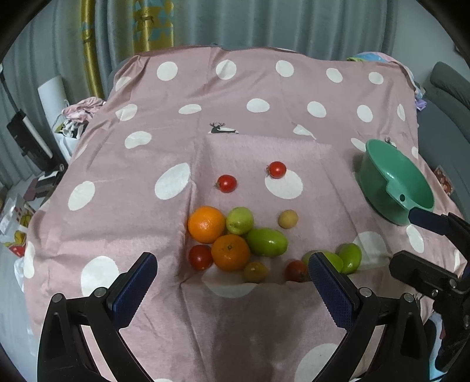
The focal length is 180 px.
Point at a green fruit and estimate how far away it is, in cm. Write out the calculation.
Pixel: (265, 241)
Endpoints: (246, 238), (287, 246)
Size in the image = sqrt((287 - 246)**2 + (246 - 238)**2) = 42 px
Physical size ~ 5.0 cm
Depth = focal length * physical size / size in the image = 180 * 5.0 / 42 = 21.4 cm
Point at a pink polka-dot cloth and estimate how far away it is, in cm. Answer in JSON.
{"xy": [185, 117], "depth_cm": 44.2}
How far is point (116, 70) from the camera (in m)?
0.404
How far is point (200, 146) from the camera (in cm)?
31.3
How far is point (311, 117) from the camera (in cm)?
48.0
